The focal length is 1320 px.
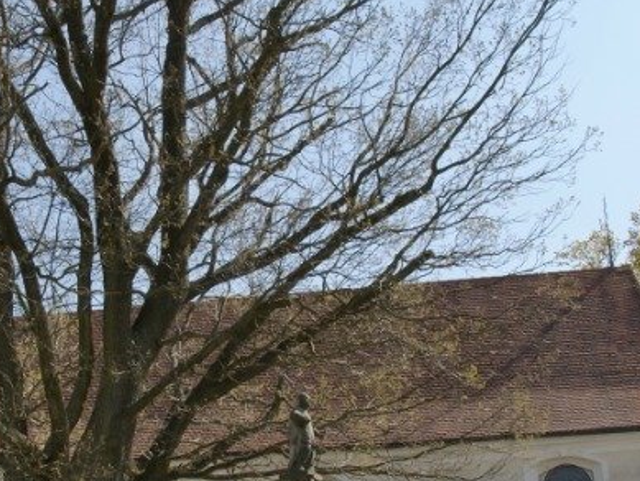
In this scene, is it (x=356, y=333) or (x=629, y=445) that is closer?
(x=356, y=333)

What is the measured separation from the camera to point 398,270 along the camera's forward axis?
16.7 m

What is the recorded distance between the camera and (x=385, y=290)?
53.9 ft

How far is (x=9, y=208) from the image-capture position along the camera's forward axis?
53.2 feet

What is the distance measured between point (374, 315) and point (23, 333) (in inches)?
173

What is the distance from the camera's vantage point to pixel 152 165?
1625cm

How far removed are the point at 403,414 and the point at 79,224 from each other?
19.0 ft

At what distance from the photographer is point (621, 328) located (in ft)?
92.7

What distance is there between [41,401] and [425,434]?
37.0 feet

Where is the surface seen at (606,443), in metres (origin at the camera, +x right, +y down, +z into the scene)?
(5.45, 3.91, 25.83)

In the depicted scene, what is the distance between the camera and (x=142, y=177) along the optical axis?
16201 mm

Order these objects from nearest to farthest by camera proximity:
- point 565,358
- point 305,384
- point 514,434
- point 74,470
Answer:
point 74,470, point 514,434, point 305,384, point 565,358

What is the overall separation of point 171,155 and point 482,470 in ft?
40.6

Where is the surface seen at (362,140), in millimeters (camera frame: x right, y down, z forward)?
(519, -1239, 16868)

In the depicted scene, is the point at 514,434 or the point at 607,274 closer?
the point at 514,434

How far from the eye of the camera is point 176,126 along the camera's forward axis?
1654 centimetres

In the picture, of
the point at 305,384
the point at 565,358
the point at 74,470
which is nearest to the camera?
the point at 74,470

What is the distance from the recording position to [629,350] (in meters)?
27.7

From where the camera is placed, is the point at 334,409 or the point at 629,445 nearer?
the point at 334,409

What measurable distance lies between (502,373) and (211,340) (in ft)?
40.7

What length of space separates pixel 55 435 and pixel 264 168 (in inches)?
163

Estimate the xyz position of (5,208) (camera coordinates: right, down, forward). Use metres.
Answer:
(-3.88, -0.41, 16.12)

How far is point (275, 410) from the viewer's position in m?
16.3
